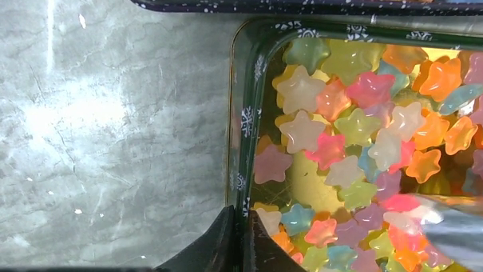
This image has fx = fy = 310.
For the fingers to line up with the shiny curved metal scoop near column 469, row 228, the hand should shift 4.4 inches to the right.
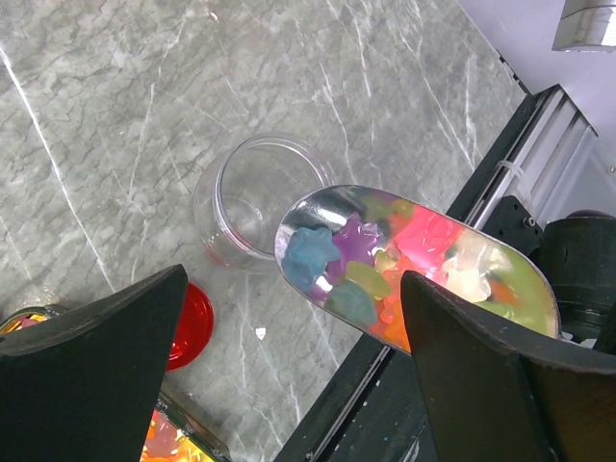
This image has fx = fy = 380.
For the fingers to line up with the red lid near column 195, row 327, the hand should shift 2.9 inches to the left.
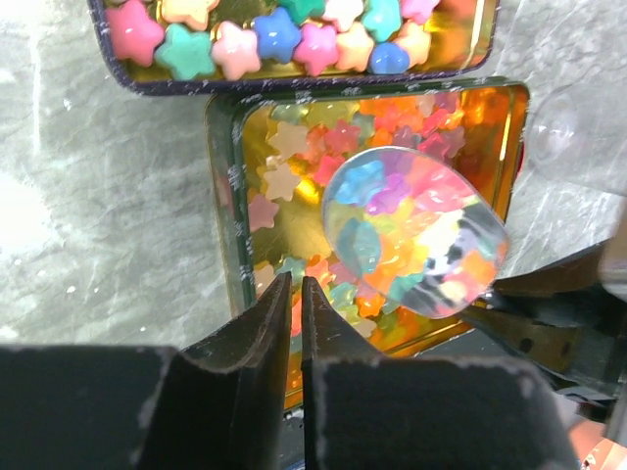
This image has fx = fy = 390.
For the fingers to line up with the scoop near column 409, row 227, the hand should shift 2.0 inches to the right.
